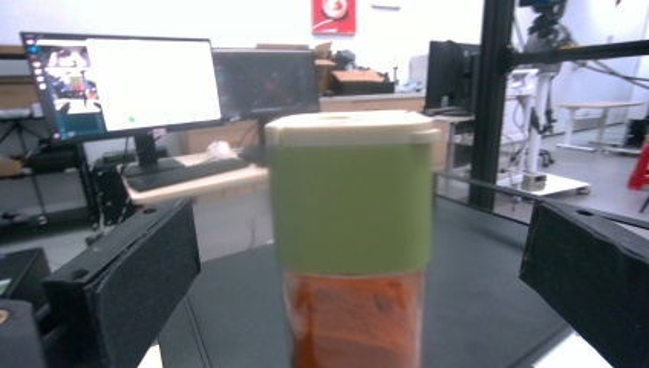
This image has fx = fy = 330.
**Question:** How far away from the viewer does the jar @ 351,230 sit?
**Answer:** roughly 0.11m

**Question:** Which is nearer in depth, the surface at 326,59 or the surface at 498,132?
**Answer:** the surface at 498,132

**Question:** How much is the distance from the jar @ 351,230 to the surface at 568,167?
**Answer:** roughly 4.20m

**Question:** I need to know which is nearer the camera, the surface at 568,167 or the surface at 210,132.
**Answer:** the surface at 210,132

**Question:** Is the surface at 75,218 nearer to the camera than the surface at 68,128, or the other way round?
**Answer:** the surface at 68,128

